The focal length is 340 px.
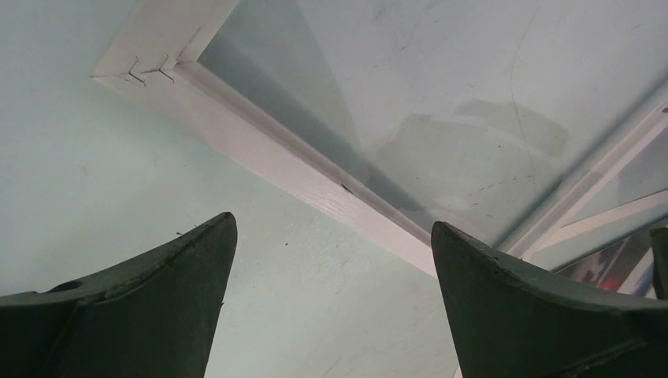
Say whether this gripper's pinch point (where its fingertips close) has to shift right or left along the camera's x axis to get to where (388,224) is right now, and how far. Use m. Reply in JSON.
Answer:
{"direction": "right", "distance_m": 0.035}

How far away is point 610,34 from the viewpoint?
0.782 ft

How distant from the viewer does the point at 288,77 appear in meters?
0.16

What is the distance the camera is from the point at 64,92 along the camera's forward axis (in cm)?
12.9

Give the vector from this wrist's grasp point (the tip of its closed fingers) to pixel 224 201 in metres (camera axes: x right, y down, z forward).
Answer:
(-0.059, -0.011, 0.033)

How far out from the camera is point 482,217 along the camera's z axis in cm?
29.4

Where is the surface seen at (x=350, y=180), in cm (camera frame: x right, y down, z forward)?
(0.8, -0.5, 19.1)

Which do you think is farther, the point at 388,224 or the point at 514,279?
the point at 388,224

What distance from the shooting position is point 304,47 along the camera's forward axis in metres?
0.16

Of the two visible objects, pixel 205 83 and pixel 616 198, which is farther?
pixel 616 198

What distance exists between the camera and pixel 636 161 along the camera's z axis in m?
0.36

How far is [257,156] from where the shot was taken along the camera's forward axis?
0.15 m

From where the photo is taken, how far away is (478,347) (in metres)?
0.10

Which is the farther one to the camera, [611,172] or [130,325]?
[611,172]

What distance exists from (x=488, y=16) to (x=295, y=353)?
0.28 m

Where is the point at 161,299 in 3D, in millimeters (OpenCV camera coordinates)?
(-45, 28, 88)

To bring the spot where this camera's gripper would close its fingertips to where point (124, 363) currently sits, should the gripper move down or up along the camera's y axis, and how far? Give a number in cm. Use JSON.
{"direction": "down", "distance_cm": 2.0}

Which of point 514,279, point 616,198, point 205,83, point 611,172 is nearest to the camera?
point 514,279

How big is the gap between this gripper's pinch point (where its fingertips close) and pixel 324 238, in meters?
0.08

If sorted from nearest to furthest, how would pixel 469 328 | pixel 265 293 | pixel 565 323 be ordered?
pixel 565 323, pixel 469 328, pixel 265 293

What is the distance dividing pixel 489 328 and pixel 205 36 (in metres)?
0.13

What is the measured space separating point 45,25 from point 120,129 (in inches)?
1.66

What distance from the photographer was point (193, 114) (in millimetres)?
130

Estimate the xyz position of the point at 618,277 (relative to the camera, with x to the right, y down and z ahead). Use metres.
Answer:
(0.466, 0.143, 0.551)

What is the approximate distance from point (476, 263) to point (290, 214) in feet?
0.41

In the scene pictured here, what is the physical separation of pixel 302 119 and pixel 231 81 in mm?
40

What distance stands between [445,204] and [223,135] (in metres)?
0.18
